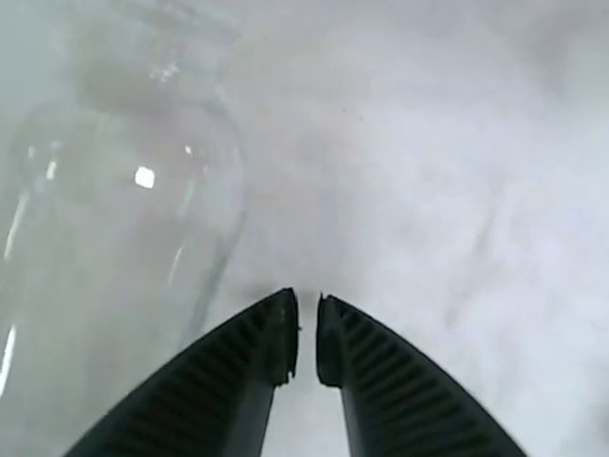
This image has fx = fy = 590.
> Which sits further from the lens, the spot at (376, 441) or the spot at (182, 224)?
the spot at (182, 224)
> What's the distance from my viewpoint to the spot at (181, 11)?
roughly 11.2cm
> What is the distance between the camera and the spot at (490, 352)?
roughly 12.6cm
> In this image, is the spot at (295, 115) over 6cm away from the camera? Return a boolean.
true
> Depth reading at the spot at (113, 402)?
roughly 13.7cm
> What's the spatial distance between the spot at (181, 11) and the spot at (295, 115)?
roughly 2.9cm
> Can you tell how far the spot at (379, 115) is from the camera?
roughly 11.4cm
